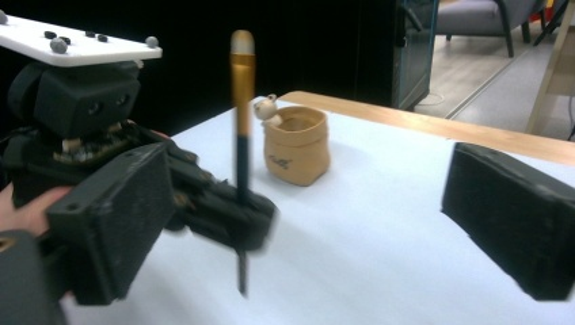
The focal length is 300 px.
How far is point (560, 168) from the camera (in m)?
0.32
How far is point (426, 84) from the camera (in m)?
2.06
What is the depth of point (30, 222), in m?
0.13
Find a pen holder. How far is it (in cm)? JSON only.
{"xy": [296, 152], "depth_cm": 33.7}
